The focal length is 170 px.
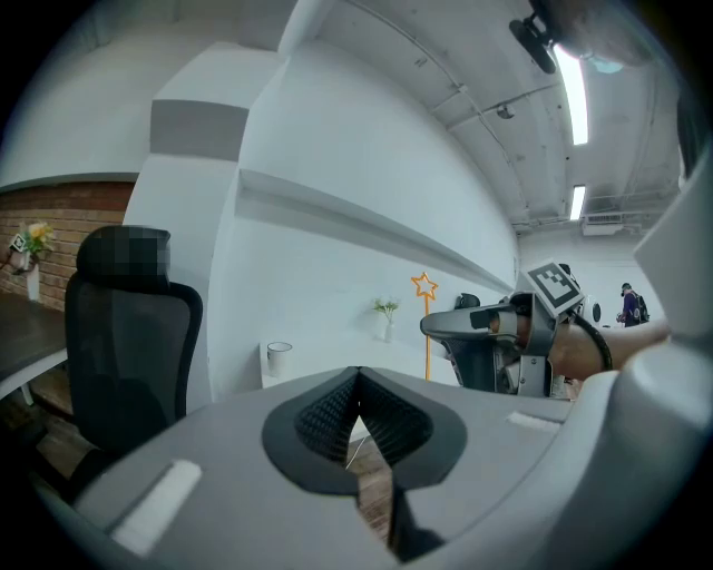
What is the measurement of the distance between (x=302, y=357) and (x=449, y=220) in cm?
148.9

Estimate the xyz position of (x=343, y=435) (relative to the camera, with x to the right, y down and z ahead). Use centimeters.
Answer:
(-0.8, 9.3, 8.2)

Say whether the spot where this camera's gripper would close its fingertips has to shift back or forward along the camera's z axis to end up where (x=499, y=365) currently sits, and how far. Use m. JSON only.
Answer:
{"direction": "forward", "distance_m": 0.047}

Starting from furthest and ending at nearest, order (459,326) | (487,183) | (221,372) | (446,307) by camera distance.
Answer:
(487,183) > (446,307) > (221,372) > (459,326)

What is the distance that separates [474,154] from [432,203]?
184.9cm

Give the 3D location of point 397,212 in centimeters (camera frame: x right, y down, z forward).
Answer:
(24.5, -43.1, 94.0)

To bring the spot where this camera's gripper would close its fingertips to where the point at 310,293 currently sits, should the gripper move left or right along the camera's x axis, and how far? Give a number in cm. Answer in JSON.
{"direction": "left", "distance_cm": 23.9}

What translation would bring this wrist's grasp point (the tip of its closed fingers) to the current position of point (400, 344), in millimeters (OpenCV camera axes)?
(269, 324, 887)

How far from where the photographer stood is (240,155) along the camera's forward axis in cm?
46.6

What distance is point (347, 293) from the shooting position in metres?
0.943

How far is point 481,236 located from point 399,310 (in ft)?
5.195

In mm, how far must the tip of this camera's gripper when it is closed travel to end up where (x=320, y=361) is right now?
604

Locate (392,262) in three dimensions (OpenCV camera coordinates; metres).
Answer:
(0.251, -0.152, 1.128)

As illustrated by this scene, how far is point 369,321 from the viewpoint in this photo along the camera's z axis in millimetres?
1025

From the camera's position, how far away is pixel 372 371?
0.331 ft

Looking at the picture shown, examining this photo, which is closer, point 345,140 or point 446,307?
point 345,140

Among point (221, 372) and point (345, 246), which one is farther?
point (345, 246)

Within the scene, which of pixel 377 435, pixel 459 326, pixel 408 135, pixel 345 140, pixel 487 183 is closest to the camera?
pixel 377 435

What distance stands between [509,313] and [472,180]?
255.6 centimetres

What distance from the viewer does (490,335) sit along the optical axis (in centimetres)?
15.1

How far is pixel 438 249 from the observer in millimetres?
1357

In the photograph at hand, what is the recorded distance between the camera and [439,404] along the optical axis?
2.38 inches

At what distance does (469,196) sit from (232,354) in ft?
8.306

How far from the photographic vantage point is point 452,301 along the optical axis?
1.594m

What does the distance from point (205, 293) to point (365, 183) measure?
2.876ft

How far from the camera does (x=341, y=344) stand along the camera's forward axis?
88.2cm

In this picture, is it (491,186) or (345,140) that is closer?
(345,140)
